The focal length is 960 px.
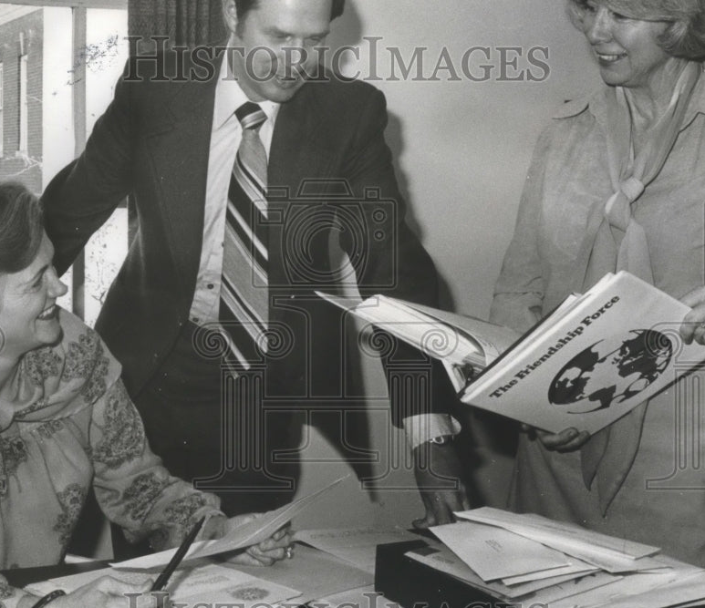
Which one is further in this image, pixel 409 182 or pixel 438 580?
pixel 409 182

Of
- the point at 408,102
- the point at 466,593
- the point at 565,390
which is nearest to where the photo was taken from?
the point at 466,593

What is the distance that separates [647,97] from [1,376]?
1255mm

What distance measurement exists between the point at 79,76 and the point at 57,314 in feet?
1.36

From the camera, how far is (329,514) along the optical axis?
1.83 metres

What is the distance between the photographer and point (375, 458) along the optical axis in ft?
6.03

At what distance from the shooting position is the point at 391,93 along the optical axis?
5.83ft

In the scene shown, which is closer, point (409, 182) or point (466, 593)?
point (466, 593)

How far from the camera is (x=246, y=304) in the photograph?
1756mm

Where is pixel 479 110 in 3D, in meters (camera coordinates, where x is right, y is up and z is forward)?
(0.25, 0.37, 1.85)

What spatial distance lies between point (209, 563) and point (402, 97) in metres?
0.91

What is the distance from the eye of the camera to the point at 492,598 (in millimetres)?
1116

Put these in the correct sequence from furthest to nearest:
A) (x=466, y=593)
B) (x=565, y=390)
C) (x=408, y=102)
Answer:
(x=408, y=102)
(x=565, y=390)
(x=466, y=593)

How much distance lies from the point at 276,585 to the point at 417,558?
221mm

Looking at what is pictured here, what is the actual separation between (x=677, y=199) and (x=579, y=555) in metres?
0.80

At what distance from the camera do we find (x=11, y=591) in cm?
121

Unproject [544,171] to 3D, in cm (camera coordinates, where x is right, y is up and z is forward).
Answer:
(38, 26, 190)

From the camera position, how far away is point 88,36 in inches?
63.9

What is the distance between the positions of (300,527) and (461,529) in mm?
569

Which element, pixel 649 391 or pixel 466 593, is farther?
pixel 649 391

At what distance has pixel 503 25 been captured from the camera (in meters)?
1.85

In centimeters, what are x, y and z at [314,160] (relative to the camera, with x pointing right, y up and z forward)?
(-7, 26, 176)

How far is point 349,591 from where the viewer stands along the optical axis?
1.31 metres
